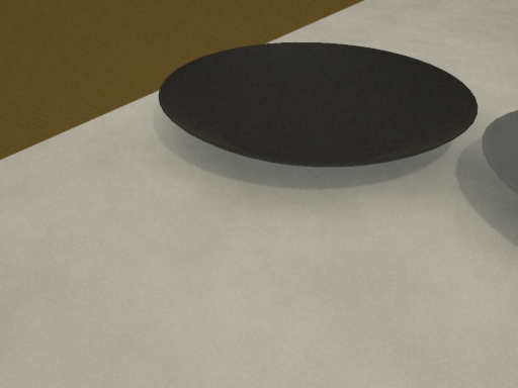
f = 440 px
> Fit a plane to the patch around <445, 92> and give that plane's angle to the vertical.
Approximately 55 degrees.
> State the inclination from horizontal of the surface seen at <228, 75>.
Approximately 30 degrees.
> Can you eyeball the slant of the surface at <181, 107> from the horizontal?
Approximately 32 degrees.
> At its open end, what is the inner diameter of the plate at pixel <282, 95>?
Approximately 18.7 cm.
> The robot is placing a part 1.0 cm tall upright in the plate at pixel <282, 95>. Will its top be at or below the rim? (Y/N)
Y.
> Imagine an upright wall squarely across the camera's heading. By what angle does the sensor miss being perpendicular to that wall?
Approximately 55 degrees.
